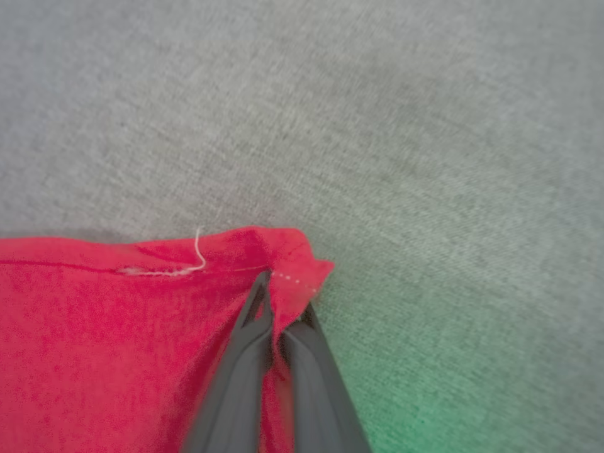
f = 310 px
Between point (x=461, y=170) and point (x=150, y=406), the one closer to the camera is point (x=150, y=406).
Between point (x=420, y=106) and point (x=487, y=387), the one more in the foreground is point (x=487, y=387).
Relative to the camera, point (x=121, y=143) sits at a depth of 11.2 cm.
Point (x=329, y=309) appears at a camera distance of 9.9 cm.
